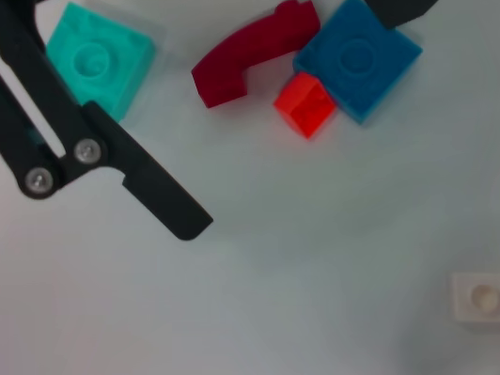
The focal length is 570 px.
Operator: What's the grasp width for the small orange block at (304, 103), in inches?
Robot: 0.7 inches
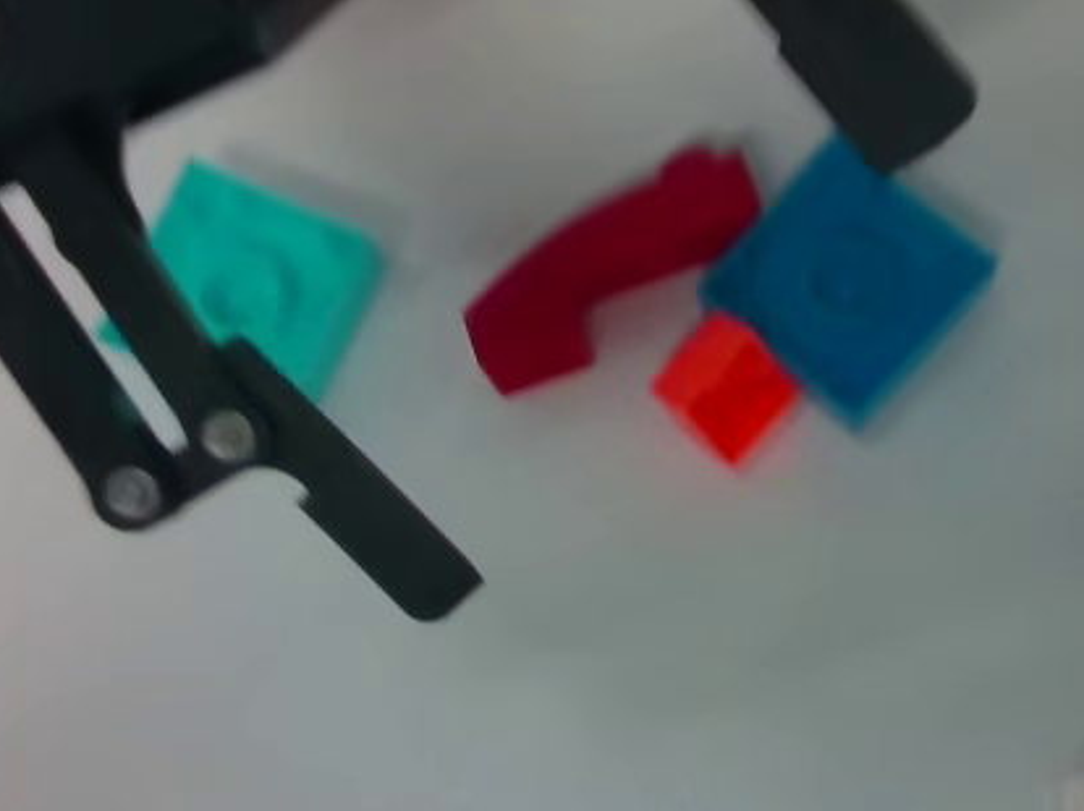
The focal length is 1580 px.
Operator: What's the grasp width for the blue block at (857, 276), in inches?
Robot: 1.2 inches
